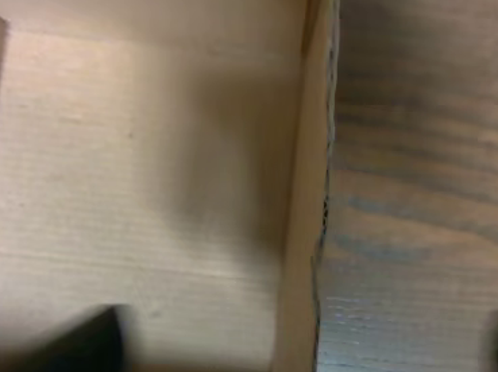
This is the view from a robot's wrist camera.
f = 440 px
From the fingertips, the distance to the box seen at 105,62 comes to 15.6 centimetres.
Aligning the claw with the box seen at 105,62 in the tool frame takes 8.9 centimetres to the left and 3.2 centimetres up.
